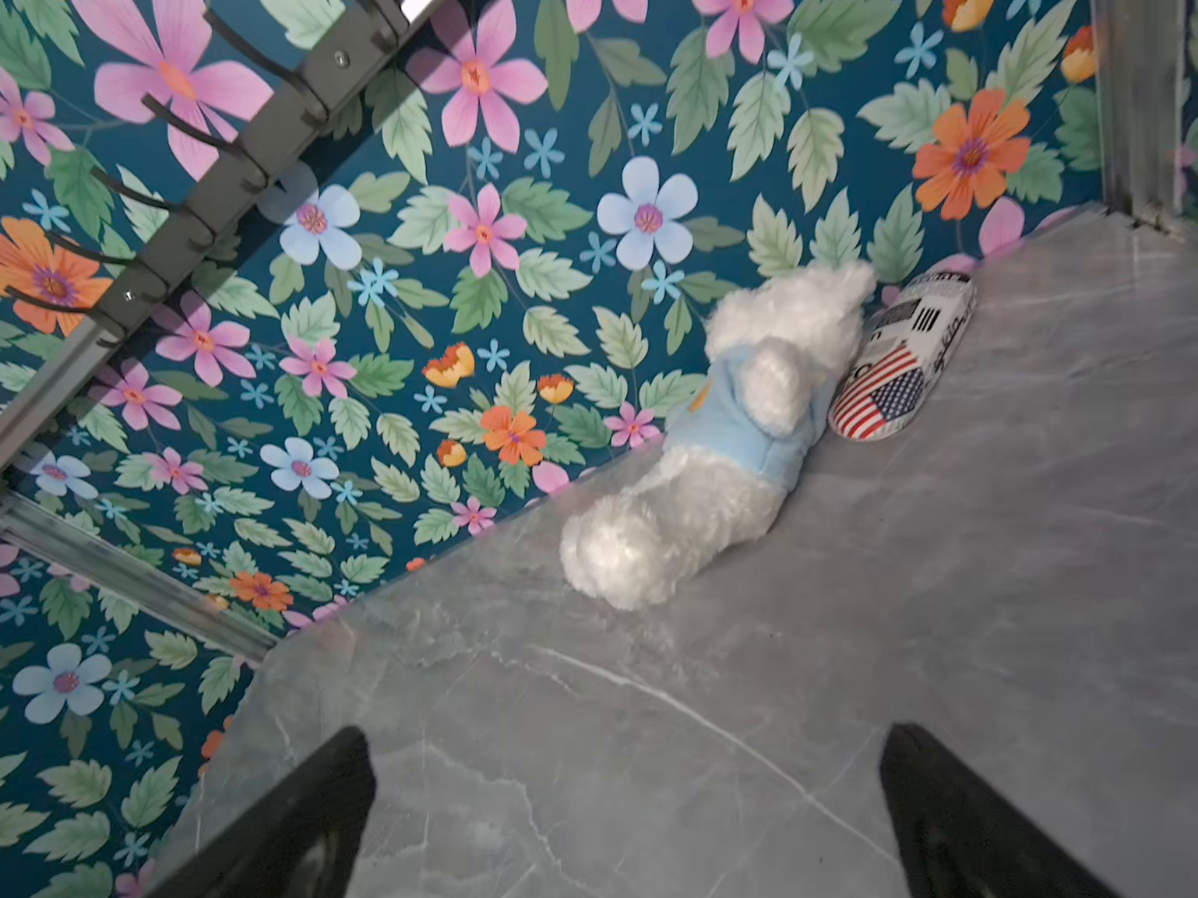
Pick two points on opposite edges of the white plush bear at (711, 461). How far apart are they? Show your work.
Actual size ≈ 27.7 cm
Edges: (613, 605), (849, 263)
Size in pixels = sqrt((849 - 613)^2 + (605 - 263)^2) = 416 px
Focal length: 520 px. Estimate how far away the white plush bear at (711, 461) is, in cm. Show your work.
Depth = focal length * actual size / size in pixels = 520 * 27.7 / 416 = 34.6 cm
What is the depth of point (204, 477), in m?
0.635
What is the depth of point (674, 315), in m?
0.499
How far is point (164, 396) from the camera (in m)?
0.570
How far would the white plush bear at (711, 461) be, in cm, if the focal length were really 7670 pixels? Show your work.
Depth = focal length * actual size / size in pixels = 7670 * 27.7 / 416 = 510.7 cm
